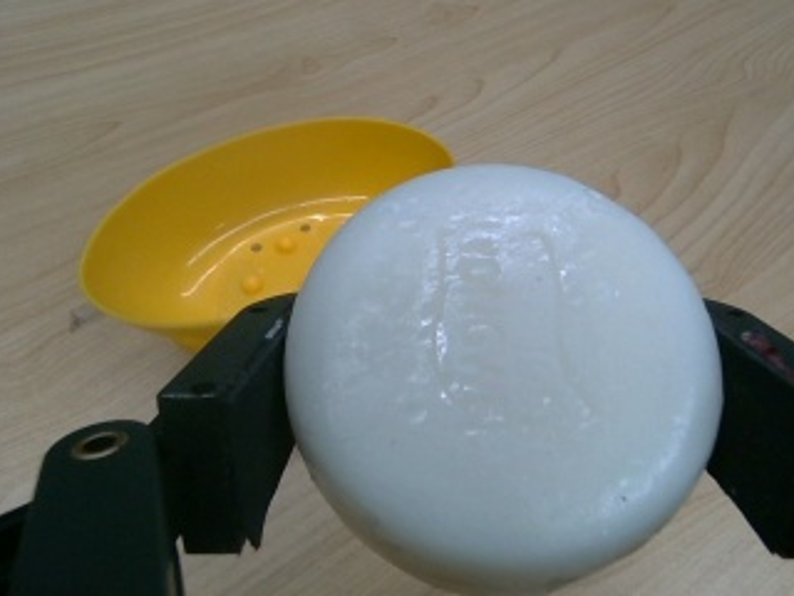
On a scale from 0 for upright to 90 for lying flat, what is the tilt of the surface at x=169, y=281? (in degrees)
37°.
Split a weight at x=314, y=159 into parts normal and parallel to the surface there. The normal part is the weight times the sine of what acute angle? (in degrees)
33°.
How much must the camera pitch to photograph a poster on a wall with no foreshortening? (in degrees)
58°.
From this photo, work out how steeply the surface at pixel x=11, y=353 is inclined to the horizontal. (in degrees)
0°.
